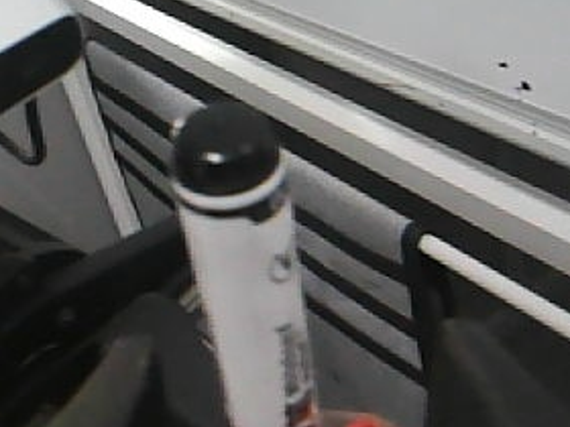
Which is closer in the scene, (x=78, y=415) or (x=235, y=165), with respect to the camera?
(x=78, y=415)

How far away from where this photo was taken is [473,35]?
37.8 cm

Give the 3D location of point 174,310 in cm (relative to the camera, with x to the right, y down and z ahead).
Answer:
(-2.5, 2.2, 22.8)

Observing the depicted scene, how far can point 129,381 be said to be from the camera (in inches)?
3.93

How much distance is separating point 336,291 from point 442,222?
0.135 meters

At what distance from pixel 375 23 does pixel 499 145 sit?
0.078 m

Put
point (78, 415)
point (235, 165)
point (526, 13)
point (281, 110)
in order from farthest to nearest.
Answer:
point (281, 110)
point (526, 13)
point (235, 165)
point (78, 415)

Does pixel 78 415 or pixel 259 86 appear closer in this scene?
pixel 78 415

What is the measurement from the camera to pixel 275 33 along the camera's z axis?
1.650 ft

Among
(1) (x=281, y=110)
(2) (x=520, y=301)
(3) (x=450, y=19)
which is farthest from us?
(1) (x=281, y=110)

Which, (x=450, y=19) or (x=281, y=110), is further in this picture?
(x=281, y=110)

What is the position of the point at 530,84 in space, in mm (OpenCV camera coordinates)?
(91, -48, 365)

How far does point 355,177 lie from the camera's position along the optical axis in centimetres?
52.8

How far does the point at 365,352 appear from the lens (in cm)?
62.1

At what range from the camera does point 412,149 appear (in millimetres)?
459

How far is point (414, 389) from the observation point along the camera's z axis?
588 mm

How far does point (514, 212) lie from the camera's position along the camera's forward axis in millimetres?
409

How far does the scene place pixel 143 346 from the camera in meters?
0.108

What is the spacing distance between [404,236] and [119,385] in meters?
0.418

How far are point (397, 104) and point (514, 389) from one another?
1.208ft

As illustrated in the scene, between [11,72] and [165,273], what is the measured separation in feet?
0.238

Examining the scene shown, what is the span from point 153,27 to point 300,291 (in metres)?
0.509

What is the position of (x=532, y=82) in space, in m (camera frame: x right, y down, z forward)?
(0.091, -0.048, 0.363)
